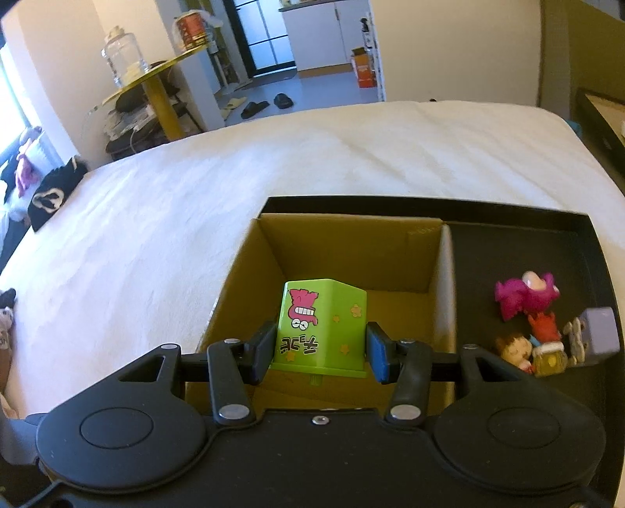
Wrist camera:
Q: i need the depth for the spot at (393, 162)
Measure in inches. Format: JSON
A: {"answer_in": 17.4}
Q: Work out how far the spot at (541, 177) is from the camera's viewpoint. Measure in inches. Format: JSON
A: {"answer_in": 13.9}
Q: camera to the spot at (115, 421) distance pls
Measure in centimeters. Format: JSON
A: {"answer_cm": 4.4}
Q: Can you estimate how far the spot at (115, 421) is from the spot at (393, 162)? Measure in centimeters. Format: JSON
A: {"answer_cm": 46.8}
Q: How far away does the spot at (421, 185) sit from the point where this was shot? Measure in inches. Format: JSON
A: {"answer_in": 15.5}
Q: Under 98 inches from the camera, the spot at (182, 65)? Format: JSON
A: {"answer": true}
